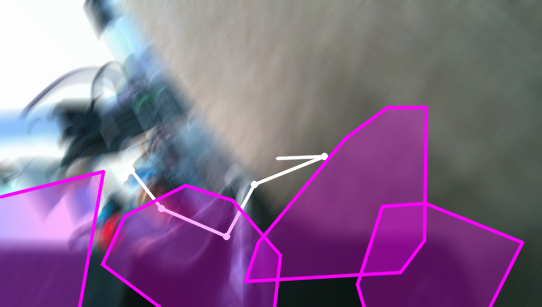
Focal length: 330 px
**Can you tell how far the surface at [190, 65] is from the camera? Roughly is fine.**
Approximately 15 cm.

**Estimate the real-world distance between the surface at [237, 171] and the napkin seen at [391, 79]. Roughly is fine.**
Straight line: 13 cm.

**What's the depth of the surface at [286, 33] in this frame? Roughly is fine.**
7 cm from the camera.

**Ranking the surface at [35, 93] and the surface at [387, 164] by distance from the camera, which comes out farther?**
The surface at [35, 93] is the more distant one.

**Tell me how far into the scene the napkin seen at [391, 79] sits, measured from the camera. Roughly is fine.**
It's roughly 5 cm from the lens.

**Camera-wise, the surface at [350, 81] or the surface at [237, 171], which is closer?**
The surface at [350, 81], it seems.

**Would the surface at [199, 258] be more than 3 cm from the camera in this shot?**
Yep

